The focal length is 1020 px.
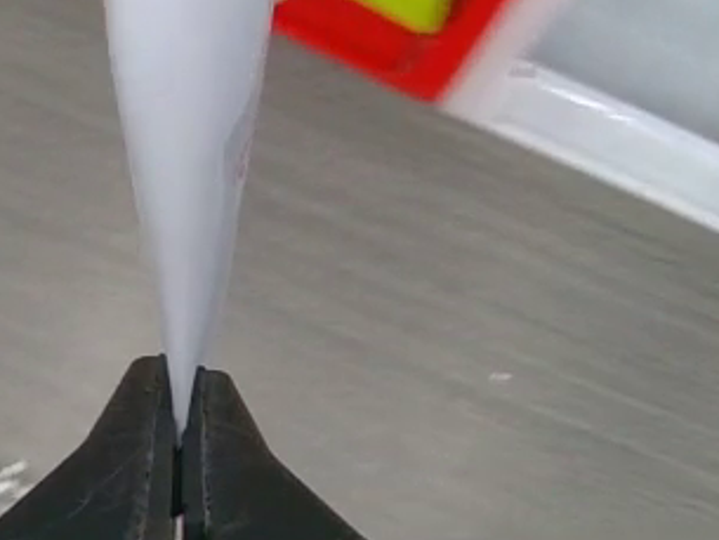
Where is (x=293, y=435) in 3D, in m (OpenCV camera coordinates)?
(-0.024, 0.058, 0.358)

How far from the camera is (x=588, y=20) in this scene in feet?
1.15

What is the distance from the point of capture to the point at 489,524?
0.37 meters

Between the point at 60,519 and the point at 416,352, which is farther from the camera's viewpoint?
the point at 416,352

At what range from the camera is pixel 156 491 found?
93mm

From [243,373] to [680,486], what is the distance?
15.7 centimetres

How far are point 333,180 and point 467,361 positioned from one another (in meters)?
0.08

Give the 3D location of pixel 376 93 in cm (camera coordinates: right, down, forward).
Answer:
(0.4, -5.9, 34.7)

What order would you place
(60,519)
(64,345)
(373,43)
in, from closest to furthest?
(60,519), (373,43), (64,345)

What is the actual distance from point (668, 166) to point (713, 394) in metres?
0.10

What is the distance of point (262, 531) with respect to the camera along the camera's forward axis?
84 millimetres

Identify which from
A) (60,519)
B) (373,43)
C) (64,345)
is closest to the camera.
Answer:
(60,519)

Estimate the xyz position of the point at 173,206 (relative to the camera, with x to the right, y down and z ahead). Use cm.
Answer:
(-2.4, -0.8, 12.7)

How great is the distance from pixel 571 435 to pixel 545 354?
0.099 feet

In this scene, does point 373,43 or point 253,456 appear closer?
point 253,456

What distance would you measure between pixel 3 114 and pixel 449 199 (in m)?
0.15

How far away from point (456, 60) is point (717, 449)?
0.562 feet

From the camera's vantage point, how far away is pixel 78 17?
333mm

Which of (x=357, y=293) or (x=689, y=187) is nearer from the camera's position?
(x=689, y=187)

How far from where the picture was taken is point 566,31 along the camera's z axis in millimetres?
349

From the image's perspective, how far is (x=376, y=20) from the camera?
0.30 m

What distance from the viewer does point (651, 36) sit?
0.35 m

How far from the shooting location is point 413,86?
313 mm
